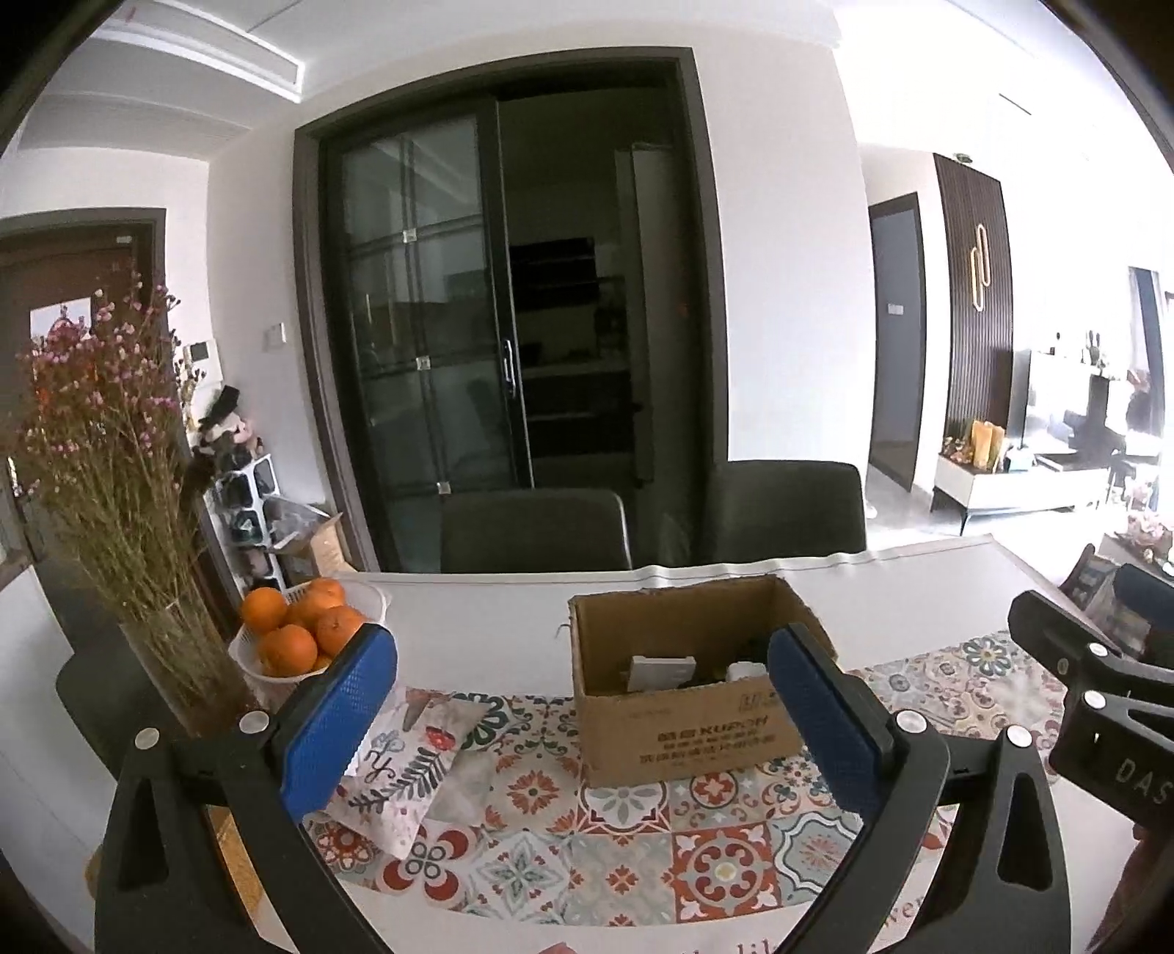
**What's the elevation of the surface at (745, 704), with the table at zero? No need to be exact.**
It's 12 centimeters up.

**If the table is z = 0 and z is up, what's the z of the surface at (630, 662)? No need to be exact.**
Its height is 5 centimeters.

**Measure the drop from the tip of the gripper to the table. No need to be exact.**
The tips are 34 centimeters up.

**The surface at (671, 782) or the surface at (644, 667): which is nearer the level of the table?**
The surface at (671, 782) is lower.

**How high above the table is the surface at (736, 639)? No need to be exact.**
It's 7 centimeters up.

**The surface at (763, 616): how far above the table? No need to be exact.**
Its height is 10 centimeters.

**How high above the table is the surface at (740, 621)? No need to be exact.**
It's 9 centimeters up.

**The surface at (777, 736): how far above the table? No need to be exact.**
It's 6 centimeters up.

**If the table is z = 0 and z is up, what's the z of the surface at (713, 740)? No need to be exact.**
Its height is 7 centimeters.

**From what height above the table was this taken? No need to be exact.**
The camera is at 43 centimeters.

